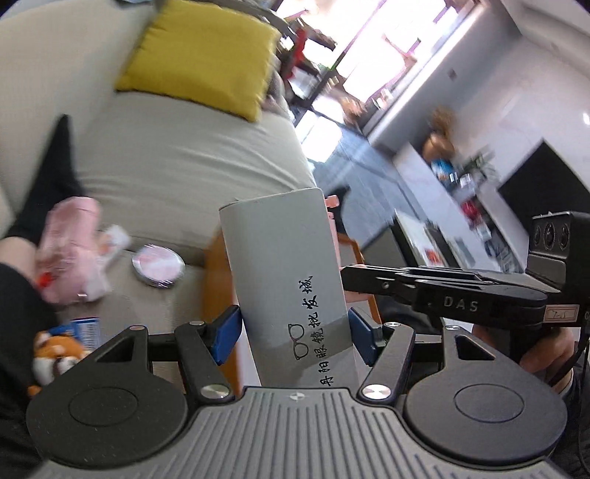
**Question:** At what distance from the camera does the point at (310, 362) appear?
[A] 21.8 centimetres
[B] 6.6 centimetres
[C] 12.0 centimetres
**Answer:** [C] 12.0 centimetres

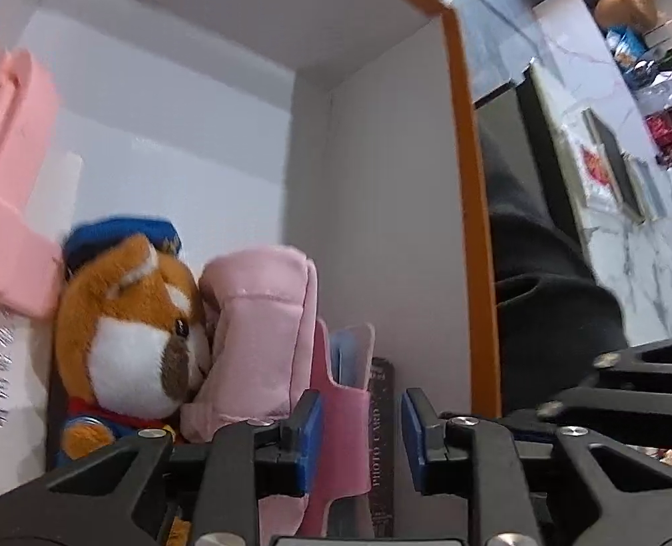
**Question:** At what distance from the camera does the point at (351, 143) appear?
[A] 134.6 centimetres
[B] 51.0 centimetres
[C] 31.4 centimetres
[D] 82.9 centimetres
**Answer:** [C] 31.4 centimetres

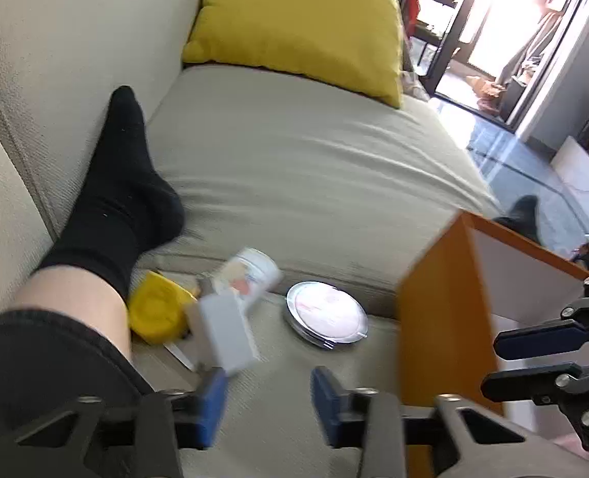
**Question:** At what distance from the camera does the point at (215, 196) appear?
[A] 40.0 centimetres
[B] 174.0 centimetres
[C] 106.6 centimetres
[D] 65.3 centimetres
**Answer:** [A] 40.0 centimetres

